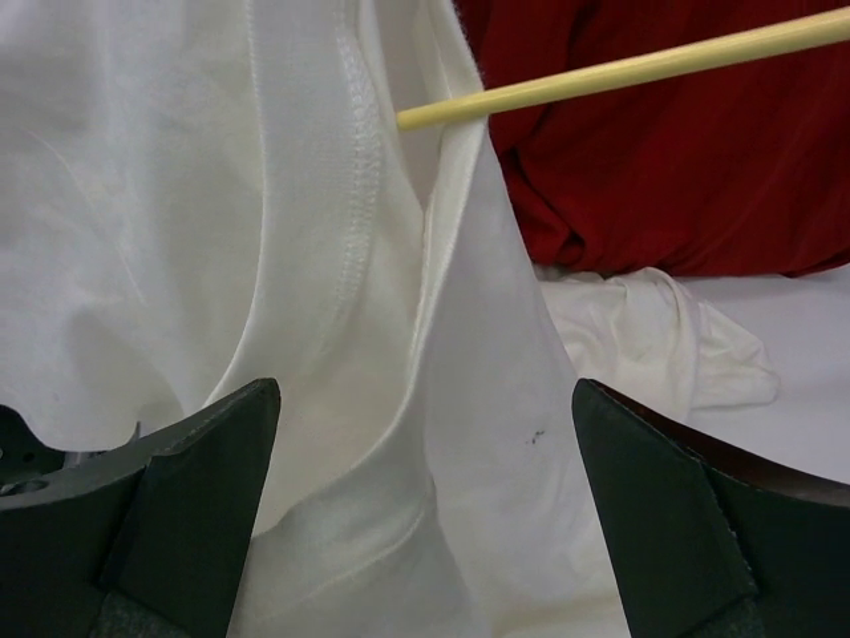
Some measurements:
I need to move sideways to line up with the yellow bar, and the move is 2.6 inches right.
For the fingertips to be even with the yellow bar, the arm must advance 0.4 inches.
